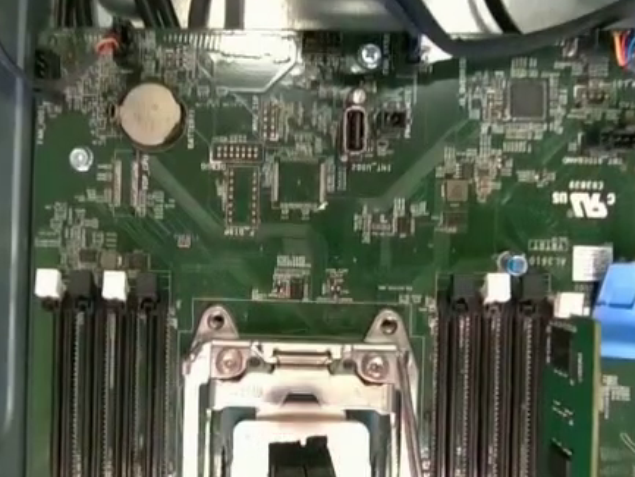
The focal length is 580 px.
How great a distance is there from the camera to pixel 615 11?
0.19m

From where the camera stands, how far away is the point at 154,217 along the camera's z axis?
18.8 centimetres

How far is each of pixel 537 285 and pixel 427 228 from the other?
3.7cm

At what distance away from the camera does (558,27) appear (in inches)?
7.41

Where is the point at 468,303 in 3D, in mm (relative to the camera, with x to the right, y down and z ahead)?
(46, 20, 183)

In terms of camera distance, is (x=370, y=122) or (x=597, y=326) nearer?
(x=597, y=326)

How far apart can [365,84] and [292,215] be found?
4.9 cm

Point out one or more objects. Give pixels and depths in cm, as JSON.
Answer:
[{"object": "green board", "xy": [298, 185], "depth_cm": 19.1}]

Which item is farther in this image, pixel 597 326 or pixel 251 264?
pixel 251 264

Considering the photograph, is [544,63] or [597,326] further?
[544,63]

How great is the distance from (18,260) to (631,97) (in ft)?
0.68

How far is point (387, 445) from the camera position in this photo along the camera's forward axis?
0.618 feet

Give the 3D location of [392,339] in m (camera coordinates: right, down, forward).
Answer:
(0.024, 0.033, 0.191)

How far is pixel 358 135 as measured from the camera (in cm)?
17.9

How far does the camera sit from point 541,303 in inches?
7.36

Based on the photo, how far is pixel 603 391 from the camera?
198 mm

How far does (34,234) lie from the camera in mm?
185

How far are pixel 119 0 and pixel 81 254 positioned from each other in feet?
0.30
